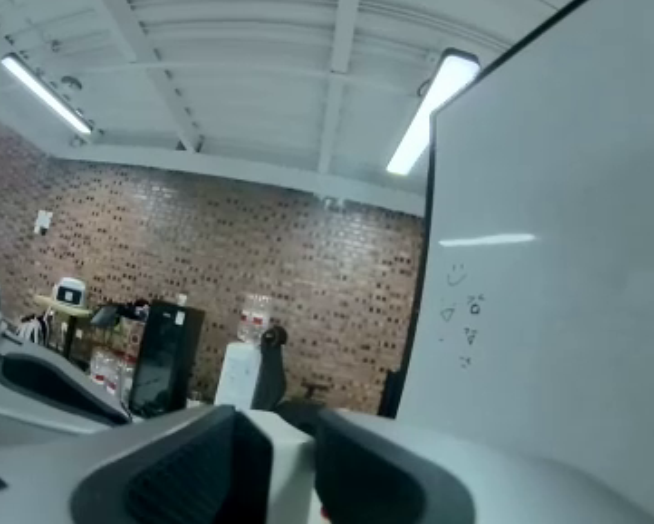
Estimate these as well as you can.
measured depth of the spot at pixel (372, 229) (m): 2.84
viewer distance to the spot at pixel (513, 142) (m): 0.37
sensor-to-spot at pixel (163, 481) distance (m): 0.06
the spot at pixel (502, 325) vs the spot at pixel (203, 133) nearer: spot at pixel (502, 325)
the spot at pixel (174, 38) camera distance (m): 1.50
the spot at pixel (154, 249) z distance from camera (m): 2.50
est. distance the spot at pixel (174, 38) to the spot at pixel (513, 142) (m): 2.31
